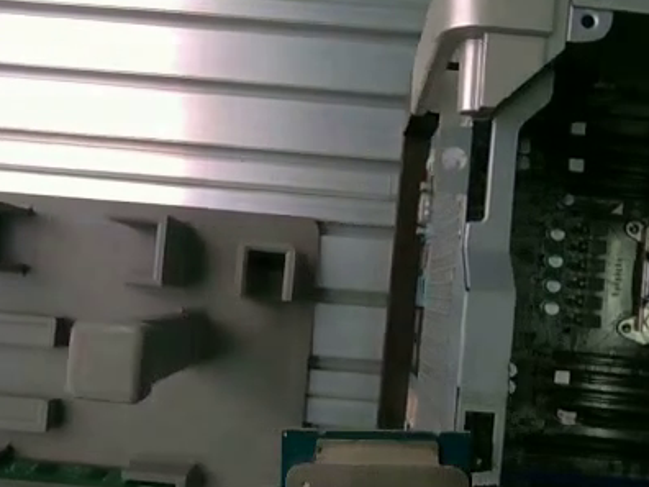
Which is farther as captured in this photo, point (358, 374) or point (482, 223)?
point (358, 374)

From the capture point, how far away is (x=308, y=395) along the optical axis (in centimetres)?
38.2

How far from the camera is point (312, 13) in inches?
15.66

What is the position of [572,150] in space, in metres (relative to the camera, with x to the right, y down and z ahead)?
(0.137, -0.052, 0.358)

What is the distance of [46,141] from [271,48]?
0.484 feet

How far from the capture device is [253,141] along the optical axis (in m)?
0.393

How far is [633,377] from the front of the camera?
0.355 meters

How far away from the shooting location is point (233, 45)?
0.398m

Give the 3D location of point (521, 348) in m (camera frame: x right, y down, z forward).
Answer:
(0.110, 0.058, 0.358)

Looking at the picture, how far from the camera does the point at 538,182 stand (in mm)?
363

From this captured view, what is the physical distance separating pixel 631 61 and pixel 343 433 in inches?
8.37

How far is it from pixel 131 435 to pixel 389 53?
27.2cm

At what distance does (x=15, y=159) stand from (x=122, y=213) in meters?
0.100

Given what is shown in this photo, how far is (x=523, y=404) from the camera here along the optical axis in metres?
0.355

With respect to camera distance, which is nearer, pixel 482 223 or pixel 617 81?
pixel 482 223

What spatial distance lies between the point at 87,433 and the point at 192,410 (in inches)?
2.46

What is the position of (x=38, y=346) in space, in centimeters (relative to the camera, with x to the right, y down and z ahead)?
(-16.7, 6.0, 37.9)

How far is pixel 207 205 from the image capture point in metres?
0.391

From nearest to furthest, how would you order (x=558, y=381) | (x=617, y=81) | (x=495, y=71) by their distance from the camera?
(x=495, y=71)
(x=617, y=81)
(x=558, y=381)

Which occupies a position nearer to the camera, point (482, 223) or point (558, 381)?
point (482, 223)

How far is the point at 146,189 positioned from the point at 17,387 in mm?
138

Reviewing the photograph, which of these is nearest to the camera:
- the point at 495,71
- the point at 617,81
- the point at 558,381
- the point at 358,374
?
the point at 495,71

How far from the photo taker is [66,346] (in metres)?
0.380
